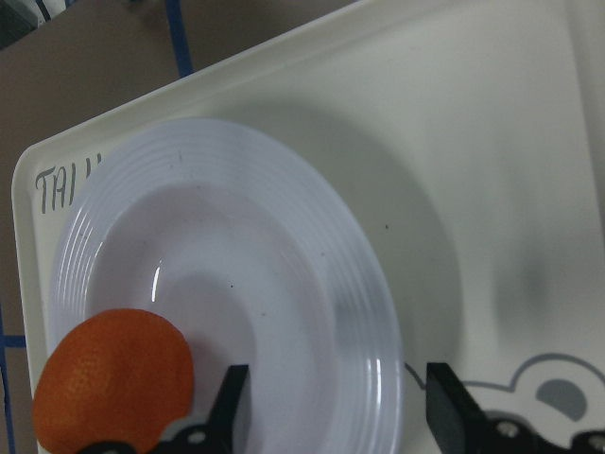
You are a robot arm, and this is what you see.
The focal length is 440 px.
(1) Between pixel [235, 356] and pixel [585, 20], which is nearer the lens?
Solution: pixel [585, 20]
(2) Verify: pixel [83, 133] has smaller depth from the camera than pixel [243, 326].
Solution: no
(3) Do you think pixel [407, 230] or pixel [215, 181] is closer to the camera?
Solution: pixel [407, 230]
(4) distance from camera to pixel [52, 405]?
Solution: 7.8in
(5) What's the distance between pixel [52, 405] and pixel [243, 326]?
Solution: 3.7in
